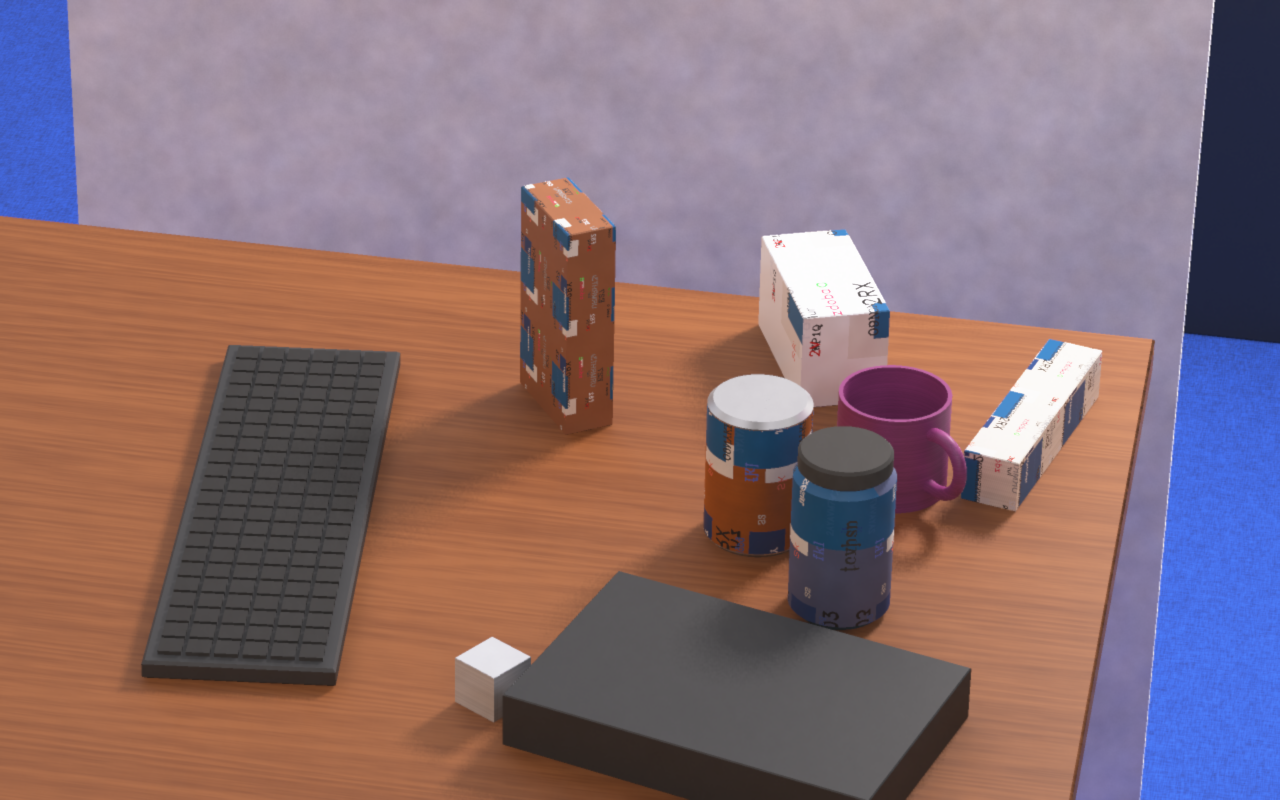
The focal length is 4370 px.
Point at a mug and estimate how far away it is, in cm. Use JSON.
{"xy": [908, 428], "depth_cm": 308.4}
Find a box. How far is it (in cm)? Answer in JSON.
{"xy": [732, 701], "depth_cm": 283.6}
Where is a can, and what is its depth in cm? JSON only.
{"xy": [753, 462], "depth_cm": 302.1}
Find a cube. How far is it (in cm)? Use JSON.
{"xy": [488, 676], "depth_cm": 286.6}
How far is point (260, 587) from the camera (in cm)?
298.7
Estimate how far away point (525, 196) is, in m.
3.183
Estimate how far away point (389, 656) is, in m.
2.946
